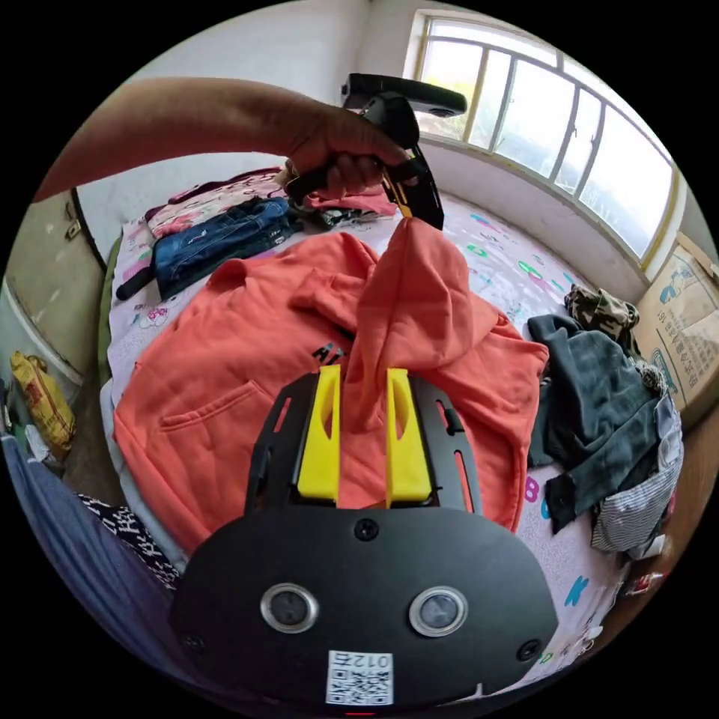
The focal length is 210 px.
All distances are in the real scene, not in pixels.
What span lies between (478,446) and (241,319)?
0.476m

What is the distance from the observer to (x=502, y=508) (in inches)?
9.57

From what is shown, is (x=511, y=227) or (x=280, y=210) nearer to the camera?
(x=280, y=210)

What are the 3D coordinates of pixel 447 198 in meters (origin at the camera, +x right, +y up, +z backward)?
(0.746, 1.464, -1.388)

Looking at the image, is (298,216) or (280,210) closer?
(280,210)

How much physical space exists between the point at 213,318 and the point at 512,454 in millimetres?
594

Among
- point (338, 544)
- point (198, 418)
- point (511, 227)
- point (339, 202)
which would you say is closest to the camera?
point (338, 544)

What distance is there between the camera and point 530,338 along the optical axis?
0.488 metres

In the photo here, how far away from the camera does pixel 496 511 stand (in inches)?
9.62

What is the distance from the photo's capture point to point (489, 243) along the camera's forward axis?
86.5 cm

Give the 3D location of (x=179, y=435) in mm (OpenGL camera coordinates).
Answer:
(-274, -103, -233)

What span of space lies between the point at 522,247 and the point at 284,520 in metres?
1.640

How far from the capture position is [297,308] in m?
0.400

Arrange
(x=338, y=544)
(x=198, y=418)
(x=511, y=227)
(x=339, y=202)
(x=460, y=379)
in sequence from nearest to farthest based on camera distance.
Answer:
(x=338, y=544), (x=198, y=418), (x=460, y=379), (x=339, y=202), (x=511, y=227)

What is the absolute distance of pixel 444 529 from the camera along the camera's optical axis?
43 millimetres

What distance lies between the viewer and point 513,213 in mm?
1290

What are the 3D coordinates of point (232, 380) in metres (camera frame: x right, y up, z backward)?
(-0.205, -0.021, -0.296)

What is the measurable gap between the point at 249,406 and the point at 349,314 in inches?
9.05

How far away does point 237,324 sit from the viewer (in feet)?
1.133

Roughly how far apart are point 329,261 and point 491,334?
0.420m

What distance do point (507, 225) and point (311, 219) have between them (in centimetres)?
166.2

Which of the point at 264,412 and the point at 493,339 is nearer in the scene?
the point at 264,412

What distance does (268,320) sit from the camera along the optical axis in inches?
14.65
